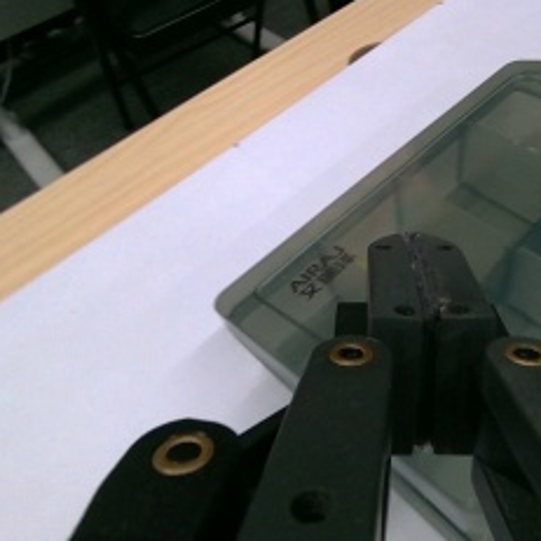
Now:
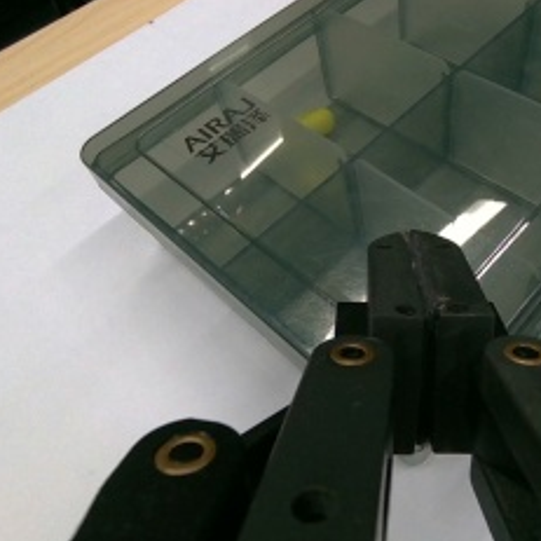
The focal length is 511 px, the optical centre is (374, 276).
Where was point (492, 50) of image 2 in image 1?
out of view
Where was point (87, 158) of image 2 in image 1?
[221, 309]
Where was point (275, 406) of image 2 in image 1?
hidden
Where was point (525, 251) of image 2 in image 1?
out of view
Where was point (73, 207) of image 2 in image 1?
[183, 322]
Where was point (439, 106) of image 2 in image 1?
[498, 271]
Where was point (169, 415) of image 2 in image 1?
hidden
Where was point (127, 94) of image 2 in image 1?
[220, 216]
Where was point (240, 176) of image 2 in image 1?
hidden
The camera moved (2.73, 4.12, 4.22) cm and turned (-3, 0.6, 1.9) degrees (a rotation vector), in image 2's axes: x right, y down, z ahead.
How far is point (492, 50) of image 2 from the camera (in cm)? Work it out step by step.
In image 1: out of view, so can't triangulate
Depth by eye ≈ 17.3 cm
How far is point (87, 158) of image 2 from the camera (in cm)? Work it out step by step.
In image 1: (221, 309)
Lens distortion: small
Without the rotation = (221, 309) rotated by (3, -0.6, -1.9) degrees = (216, 287)
Disparity in x = 216 - 87 = 129 px
Pixels from centre = 216 - 374 = -158 px
Depth = (focal length * move right - pixels from centre * move ahead) / disparity = (511 * 2.73 - (-158) * 4.22) / 129 = (1395.03 - (-666.76)) / 129 = 2061.79 / 129 = 16.0 cm
